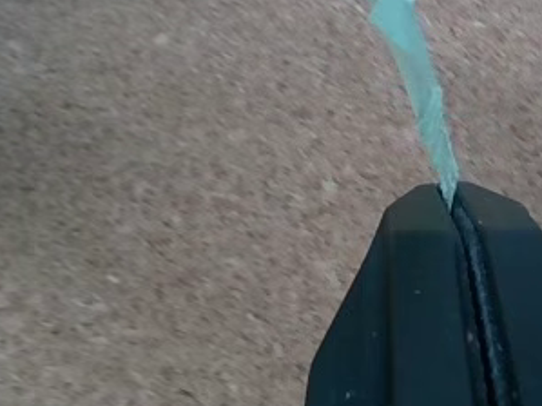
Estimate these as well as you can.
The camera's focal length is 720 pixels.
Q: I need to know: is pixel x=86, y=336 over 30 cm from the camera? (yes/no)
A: no
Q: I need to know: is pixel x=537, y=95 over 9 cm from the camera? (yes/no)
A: yes
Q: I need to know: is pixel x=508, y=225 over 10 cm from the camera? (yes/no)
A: no
